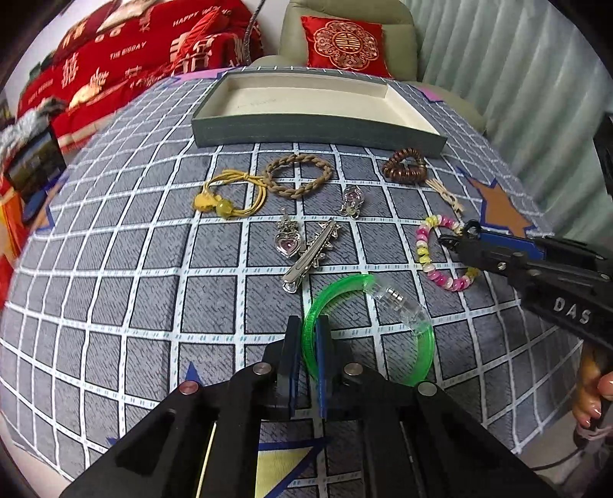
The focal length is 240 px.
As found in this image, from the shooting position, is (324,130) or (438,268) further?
(324,130)

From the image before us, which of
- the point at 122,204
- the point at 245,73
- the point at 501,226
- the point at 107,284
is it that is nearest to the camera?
the point at 107,284

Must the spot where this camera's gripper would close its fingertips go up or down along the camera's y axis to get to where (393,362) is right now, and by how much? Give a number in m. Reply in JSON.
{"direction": "down", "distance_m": 0.024}

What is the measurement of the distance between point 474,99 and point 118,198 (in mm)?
1296

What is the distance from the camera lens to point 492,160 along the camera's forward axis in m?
0.305

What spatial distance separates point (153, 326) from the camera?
11.7cm

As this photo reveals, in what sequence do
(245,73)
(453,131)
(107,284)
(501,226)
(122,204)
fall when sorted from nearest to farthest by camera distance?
1. (107,284)
2. (122,204)
3. (501,226)
4. (245,73)
5. (453,131)

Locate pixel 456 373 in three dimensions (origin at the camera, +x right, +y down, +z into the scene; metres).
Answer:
(0.096, 0.072, 0.120)

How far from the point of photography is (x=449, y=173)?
23.5cm

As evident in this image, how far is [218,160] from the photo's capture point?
196 millimetres

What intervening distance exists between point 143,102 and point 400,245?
1.675ft

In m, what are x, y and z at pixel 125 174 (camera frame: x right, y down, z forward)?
(-0.195, -0.093, 0.182)

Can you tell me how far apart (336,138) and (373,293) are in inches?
6.60

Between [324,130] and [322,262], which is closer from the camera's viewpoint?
[322,262]

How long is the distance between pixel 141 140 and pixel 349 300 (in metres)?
0.312

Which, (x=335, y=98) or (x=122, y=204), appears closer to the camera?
(x=122, y=204)

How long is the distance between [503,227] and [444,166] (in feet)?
0.339

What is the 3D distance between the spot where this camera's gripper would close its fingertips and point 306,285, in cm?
2.5

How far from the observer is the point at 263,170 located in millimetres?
180

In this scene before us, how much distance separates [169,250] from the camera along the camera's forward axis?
0.144 metres

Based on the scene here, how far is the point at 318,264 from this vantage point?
152 millimetres

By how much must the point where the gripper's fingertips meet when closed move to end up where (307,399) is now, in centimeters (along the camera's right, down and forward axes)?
(0.0, 3.6, -2.2)

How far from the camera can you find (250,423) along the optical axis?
5.1 cm

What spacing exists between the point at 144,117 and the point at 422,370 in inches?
18.36

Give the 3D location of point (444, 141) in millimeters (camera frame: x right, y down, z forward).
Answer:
(162, -145, 224)

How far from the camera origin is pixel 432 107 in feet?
1.313

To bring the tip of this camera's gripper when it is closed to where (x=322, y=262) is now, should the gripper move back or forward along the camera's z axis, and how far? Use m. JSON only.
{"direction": "forward", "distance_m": 0.022}
